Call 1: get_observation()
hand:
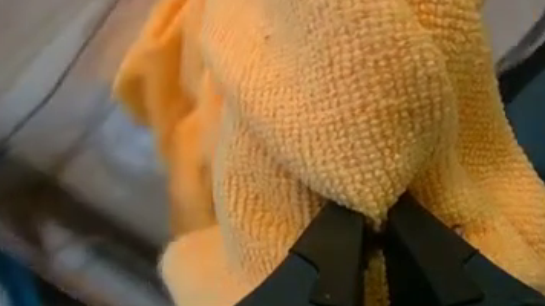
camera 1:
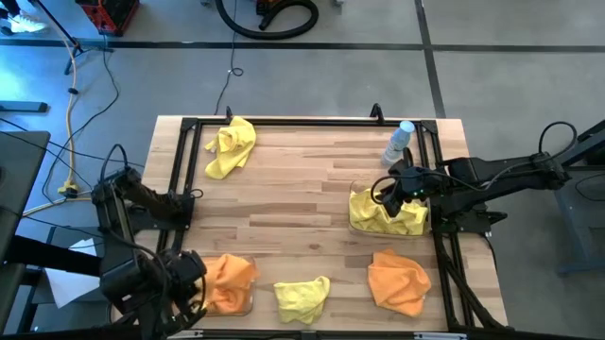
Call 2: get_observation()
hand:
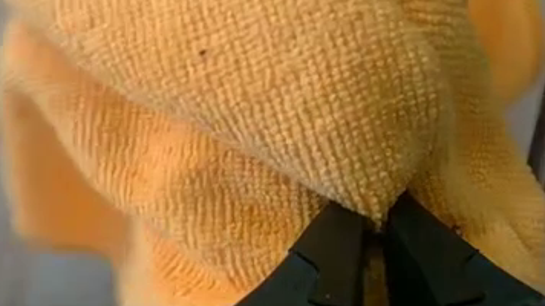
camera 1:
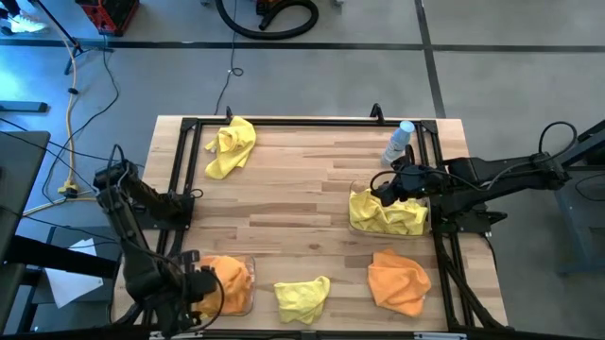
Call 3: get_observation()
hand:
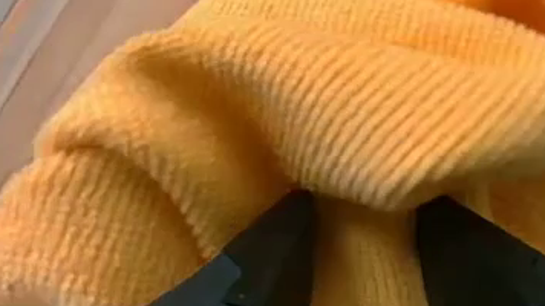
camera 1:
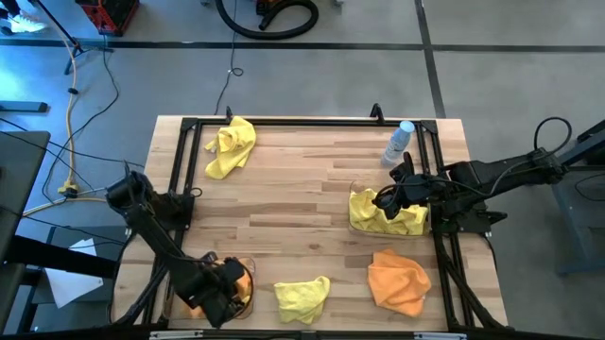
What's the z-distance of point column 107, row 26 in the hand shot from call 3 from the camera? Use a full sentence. The distance from the camera to point column 107, row 26 in the hand shot from call 3 is 0.163 m.
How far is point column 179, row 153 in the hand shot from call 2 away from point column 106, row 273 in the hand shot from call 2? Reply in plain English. Straight-line distance, point column 179, row 153 in the hand shot from call 2 to point column 106, row 273 in the hand shot from call 2: 0.187 m.
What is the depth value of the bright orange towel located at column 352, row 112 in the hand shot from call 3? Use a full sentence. The bright orange towel located at column 352, row 112 in the hand shot from call 3 is at a depth of 0.080 m.
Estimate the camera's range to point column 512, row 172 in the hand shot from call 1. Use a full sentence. In camera coordinates, point column 512, row 172 in the hand shot from call 1 has a depth of 0.112 m.
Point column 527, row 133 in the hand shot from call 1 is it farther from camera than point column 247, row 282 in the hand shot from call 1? Yes.
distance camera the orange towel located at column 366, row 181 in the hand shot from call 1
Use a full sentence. From the lens, the orange towel located at column 366, row 181 in the hand shot from call 1 is about 0.091 m away.
